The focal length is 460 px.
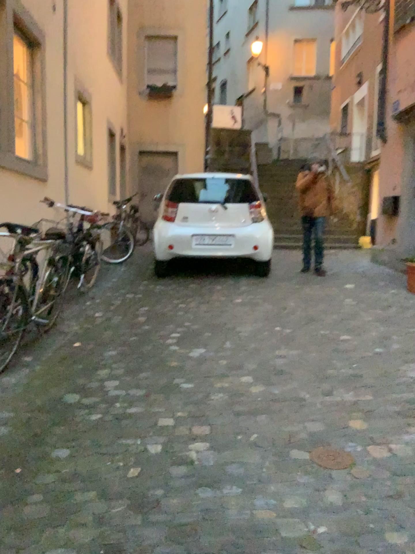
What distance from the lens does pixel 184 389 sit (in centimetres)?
289

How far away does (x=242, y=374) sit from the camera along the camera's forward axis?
311 cm

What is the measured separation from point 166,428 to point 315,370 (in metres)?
1.23

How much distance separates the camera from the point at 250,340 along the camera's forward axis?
381cm

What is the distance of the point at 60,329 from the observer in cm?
405

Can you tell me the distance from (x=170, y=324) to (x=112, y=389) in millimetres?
1389

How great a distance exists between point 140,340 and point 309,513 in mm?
2292

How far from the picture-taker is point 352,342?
3.74 m

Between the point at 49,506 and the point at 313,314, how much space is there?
3.24 metres

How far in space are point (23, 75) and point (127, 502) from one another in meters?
3.73

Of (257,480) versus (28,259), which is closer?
(257,480)

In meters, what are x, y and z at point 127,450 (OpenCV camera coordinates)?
(-0.38, 0.86, 2.21)

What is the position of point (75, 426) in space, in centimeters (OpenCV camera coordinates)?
(-70, 83, 244)

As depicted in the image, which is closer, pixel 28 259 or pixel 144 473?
pixel 144 473

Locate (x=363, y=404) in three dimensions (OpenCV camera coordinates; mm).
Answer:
(905, 773, 2658)

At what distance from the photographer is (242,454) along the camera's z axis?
85.4 inches

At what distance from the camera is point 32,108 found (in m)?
4.32

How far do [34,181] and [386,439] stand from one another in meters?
3.79

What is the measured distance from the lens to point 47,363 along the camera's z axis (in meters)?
3.28

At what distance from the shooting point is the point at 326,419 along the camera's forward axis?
2.48 metres
